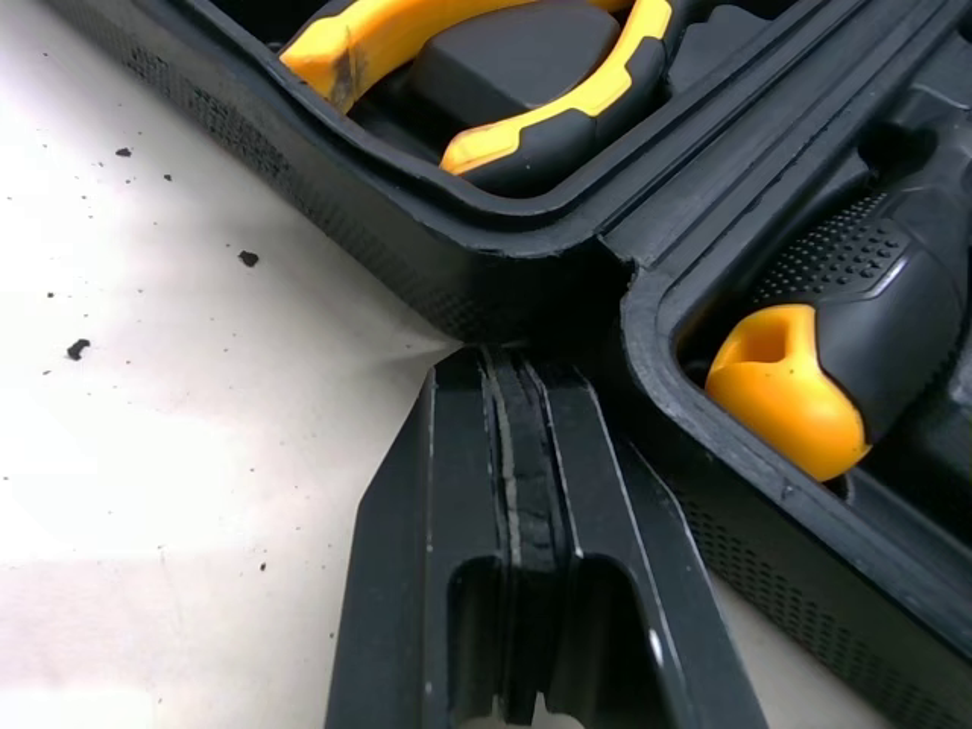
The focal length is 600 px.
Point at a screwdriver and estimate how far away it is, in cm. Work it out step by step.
Position in the image: (852, 327)
Edge pixels: (811, 231), (950, 353)
Size in pixels = sqrt((950 - 811)^2 + (353 - 231)^2) = 185 px
True size ≈ 2.6 cm
Depth = focal length * true size / size in pixels = 600 * 2.6 / 185 = 8.4 cm
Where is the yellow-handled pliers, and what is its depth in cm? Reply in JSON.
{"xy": [342, 53], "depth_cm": 10.1}
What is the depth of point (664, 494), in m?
0.06
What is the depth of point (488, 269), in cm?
8.0
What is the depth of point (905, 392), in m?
0.08
